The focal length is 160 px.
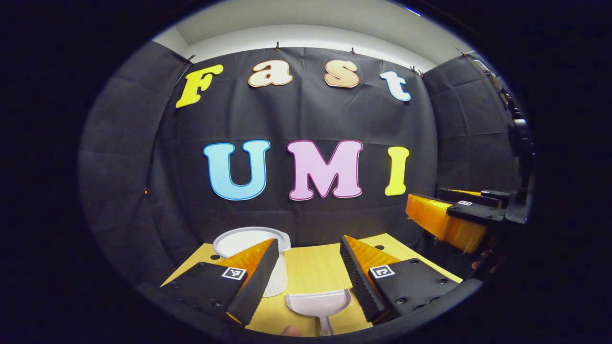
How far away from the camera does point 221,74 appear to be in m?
0.348

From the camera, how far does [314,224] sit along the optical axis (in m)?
0.439

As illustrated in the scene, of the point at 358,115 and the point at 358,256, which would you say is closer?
the point at 358,256

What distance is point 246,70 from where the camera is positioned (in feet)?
1.204

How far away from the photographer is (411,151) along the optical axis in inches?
20.06

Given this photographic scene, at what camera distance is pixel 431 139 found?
0.498 metres

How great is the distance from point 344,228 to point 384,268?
1.409 feet

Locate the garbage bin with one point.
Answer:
[249,239]

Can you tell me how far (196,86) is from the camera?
333 mm

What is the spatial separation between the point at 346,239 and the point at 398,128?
1.798 ft

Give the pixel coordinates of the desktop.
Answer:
(311, 267)

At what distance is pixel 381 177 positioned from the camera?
0.477m

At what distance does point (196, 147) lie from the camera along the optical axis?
359 millimetres

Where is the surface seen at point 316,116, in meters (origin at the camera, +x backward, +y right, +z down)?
(-0.420, 0.030, -0.183)

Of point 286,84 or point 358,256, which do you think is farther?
point 286,84

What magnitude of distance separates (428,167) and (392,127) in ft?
0.869

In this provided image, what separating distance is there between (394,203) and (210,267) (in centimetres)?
58.6

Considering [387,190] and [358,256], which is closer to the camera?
[358,256]

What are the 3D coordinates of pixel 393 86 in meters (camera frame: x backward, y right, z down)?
(-0.476, 0.366, -0.410)

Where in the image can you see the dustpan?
(319, 303)
